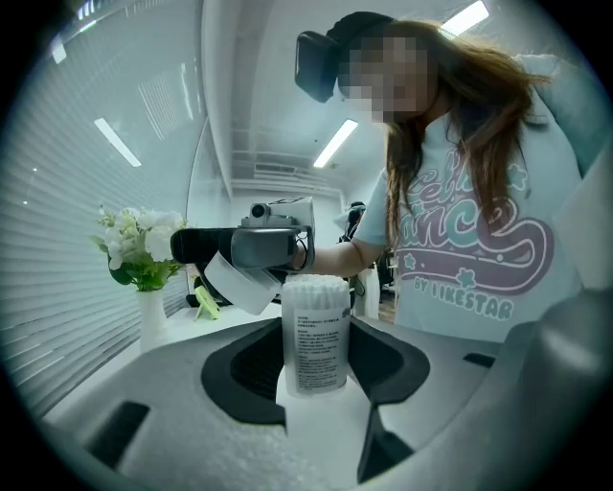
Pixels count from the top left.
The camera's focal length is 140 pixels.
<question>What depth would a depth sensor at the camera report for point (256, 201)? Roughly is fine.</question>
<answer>about 10 feet</answer>
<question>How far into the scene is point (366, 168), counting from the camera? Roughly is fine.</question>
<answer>about 10 feet</answer>
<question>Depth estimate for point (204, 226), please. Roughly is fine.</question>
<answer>about 4 feet</answer>
